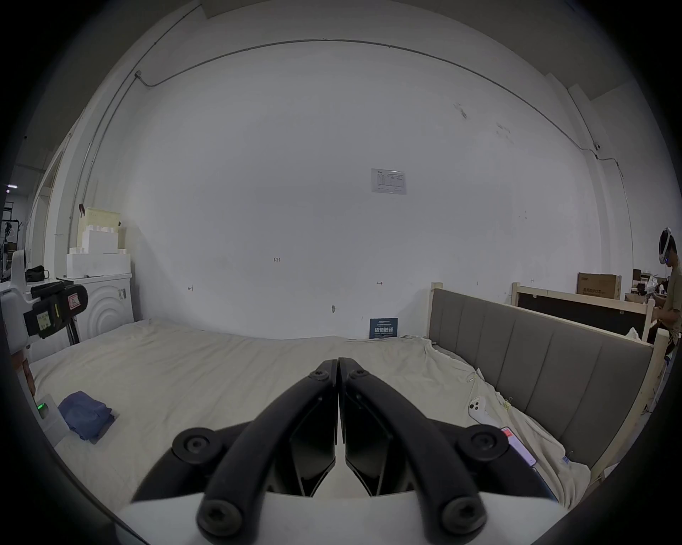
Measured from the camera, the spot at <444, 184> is 118.6 cm away.
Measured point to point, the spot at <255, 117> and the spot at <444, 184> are 141.5 cm apart.
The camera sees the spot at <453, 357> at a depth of 74.7 cm.
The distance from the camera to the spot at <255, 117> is 107.7 cm.
